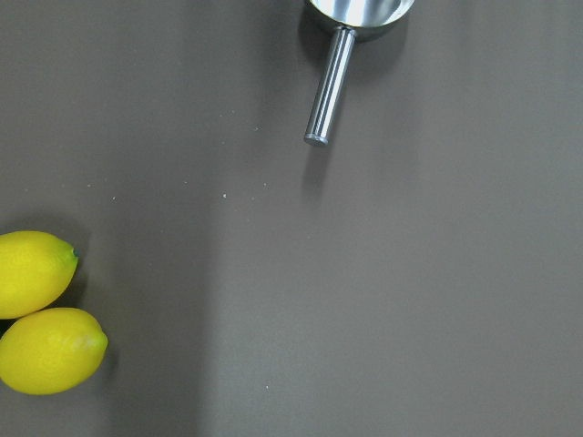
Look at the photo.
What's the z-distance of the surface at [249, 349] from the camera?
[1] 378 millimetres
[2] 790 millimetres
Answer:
[1] 378 millimetres
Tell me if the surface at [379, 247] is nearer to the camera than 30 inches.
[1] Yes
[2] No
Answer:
[1] Yes
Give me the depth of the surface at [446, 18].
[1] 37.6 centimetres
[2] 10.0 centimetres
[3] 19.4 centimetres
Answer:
[1] 37.6 centimetres
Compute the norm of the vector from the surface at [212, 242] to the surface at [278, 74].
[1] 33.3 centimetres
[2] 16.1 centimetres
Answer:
[2] 16.1 centimetres
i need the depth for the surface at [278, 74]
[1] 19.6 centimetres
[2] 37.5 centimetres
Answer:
[2] 37.5 centimetres
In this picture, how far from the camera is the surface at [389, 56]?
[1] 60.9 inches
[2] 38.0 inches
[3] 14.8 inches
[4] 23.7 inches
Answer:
[3] 14.8 inches
